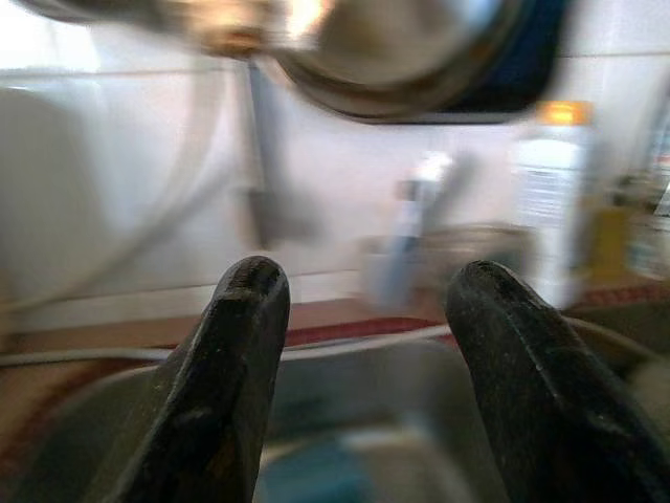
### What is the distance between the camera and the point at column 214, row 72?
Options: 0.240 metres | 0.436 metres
0.436 metres

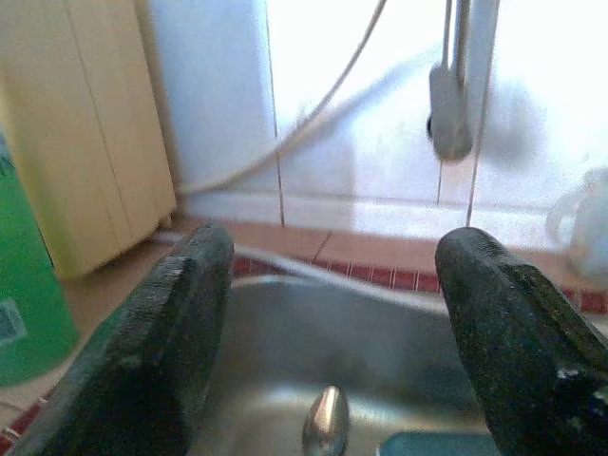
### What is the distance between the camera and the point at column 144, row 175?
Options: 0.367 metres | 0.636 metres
0.367 metres

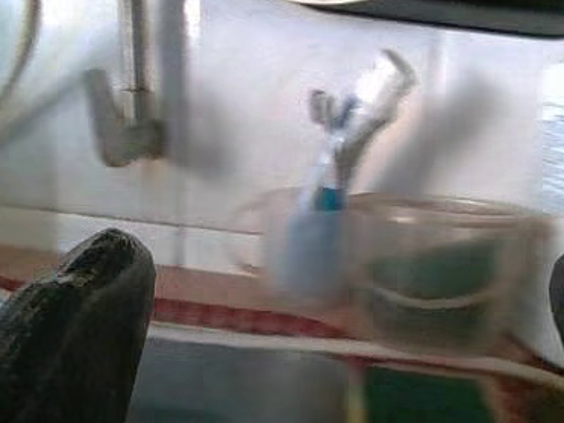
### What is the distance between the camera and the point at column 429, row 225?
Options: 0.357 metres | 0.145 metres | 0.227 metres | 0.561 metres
0.357 metres

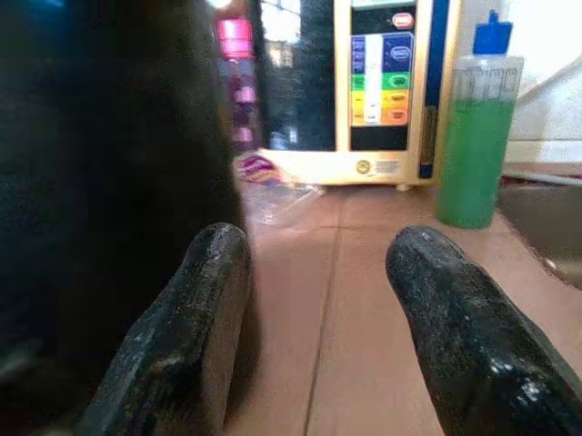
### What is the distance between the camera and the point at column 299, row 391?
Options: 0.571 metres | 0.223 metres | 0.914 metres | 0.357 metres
0.223 metres

